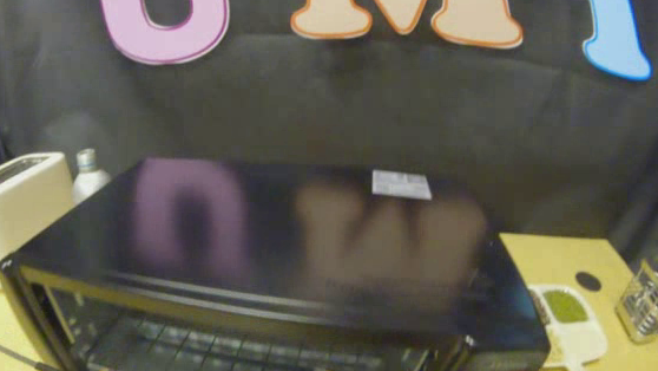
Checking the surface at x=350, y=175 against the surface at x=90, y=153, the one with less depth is the surface at x=350, y=175.
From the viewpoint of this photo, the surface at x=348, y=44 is 55.9 cm away.
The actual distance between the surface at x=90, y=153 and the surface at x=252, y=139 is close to 27.8 cm.
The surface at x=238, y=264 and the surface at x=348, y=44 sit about 47.7 cm from each other.
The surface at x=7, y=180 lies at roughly 37.5 cm from the camera.
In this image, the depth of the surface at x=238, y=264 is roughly 19.4 cm.
